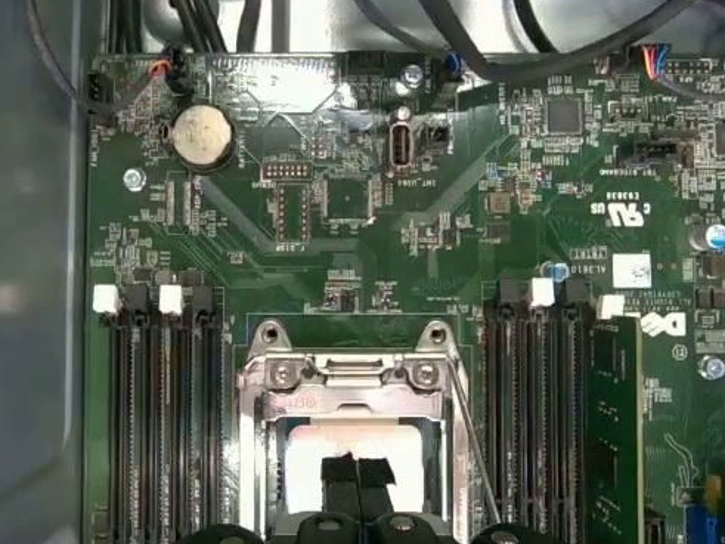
**What's the distance to the cpu located at (294, 466) from the camera position, in cm?**
18.9 centimetres

**I'd like the distance from the camera to the point at (445, 399). I need it in cm.**
19.7 centimetres

**What's the distance from my viewpoint to the point at (203, 293), in cm?**
17.9 centimetres

**Range to the point at (527, 444), in cm?**
20.0 centimetres

